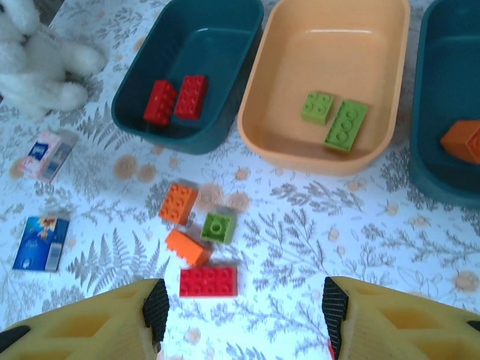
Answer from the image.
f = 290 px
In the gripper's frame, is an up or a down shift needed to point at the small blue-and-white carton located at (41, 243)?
down
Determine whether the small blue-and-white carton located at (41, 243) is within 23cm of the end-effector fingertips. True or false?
false
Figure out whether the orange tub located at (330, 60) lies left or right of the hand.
right
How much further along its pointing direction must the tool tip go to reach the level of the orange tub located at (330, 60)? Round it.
36cm
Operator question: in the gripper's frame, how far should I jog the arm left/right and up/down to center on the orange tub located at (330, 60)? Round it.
right by 12cm; up by 5cm
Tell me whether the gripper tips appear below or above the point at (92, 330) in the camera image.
above
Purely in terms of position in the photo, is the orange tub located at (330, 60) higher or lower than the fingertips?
higher
